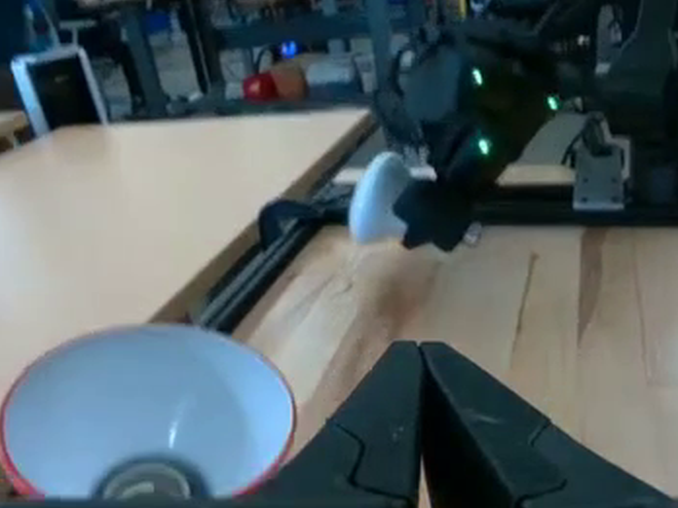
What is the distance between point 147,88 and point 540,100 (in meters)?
2.773

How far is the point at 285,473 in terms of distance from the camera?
62 mm

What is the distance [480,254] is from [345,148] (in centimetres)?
45.5

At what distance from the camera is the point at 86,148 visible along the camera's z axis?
1211 mm

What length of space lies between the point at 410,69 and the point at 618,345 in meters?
0.263

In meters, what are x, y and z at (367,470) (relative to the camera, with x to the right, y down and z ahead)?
(0.003, 0.021, 0.062)

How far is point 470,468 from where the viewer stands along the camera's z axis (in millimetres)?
73

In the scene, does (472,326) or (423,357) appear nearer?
(423,357)

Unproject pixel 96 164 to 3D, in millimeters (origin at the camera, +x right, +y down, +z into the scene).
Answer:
(-416, -154, 1100)

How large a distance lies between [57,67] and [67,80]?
0.034 m

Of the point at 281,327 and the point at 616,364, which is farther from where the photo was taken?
the point at 281,327

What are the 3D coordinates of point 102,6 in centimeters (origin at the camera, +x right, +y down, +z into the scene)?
(-104.2, -109.1, 281.4)

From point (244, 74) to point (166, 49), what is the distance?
53.9 cm

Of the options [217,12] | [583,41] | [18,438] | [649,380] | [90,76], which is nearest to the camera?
[18,438]

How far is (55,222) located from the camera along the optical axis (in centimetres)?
86.2

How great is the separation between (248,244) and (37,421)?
1.528 ft

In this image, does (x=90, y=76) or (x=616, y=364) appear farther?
(x=90, y=76)

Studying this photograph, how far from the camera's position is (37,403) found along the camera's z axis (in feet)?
0.933

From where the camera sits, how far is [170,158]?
1068 millimetres

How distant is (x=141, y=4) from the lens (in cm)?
279.2

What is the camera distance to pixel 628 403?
1.340ft

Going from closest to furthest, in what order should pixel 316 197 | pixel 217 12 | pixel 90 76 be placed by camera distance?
pixel 316 197 → pixel 90 76 → pixel 217 12

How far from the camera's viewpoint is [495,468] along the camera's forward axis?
63 mm
